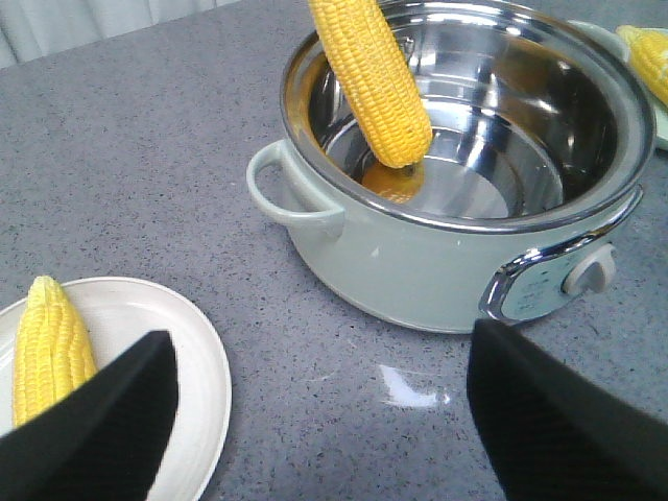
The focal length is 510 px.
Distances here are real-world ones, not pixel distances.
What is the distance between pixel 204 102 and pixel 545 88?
1.104 ft

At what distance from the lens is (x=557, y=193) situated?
1.262 feet

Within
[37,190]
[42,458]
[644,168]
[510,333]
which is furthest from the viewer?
[37,190]

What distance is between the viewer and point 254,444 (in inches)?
13.27

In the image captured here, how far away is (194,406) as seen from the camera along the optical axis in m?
0.341

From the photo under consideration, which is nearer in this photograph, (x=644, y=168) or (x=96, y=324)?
(x=644, y=168)

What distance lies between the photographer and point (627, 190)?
296 mm

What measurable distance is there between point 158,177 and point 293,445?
275 mm

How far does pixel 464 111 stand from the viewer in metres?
0.448

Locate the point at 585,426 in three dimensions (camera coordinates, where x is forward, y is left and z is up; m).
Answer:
(0.076, -0.038, -0.029)

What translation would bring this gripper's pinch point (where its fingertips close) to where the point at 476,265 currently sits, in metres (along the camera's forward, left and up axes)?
(0.173, -0.086, 0.009)

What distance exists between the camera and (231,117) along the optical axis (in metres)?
0.539

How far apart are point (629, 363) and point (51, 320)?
0.396 meters

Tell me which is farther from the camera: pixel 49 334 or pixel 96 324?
pixel 96 324

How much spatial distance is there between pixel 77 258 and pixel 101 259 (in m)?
0.020

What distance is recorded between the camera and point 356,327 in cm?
38.8

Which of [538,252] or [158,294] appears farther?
[158,294]

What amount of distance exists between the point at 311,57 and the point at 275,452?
272 mm

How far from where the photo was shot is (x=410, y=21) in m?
0.410

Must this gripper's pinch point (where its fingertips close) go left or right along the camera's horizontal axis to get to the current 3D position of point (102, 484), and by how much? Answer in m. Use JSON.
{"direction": "left", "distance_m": 0.035}

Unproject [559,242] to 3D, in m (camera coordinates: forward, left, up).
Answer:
(0.287, -0.130, -0.008)

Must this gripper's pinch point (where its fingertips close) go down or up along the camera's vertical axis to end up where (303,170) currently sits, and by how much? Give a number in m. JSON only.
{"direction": "up", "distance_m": 0.065}

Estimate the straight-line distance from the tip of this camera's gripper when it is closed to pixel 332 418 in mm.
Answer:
247

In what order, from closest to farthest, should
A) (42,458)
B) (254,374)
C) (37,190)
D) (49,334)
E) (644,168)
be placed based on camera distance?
1. (42,458)
2. (644,168)
3. (49,334)
4. (254,374)
5. (37,190)

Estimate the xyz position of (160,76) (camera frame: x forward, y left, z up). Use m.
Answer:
(0.583, 0.183, 0.169)

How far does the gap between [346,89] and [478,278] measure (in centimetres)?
16.5

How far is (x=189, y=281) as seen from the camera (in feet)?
1.358
